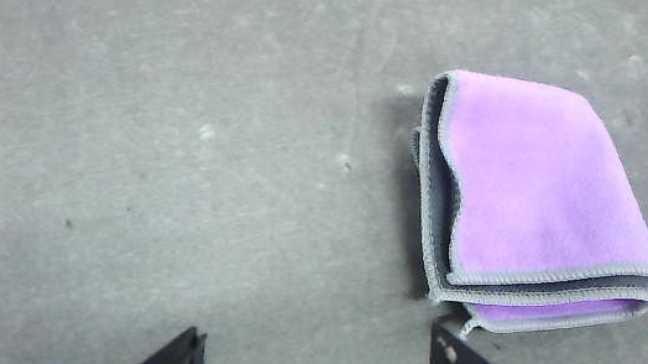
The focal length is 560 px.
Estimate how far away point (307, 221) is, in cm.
29.8
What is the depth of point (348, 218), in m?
0.302
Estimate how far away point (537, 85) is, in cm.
31.0
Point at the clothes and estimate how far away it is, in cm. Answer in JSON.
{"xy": [537, 199], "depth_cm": 30.7}
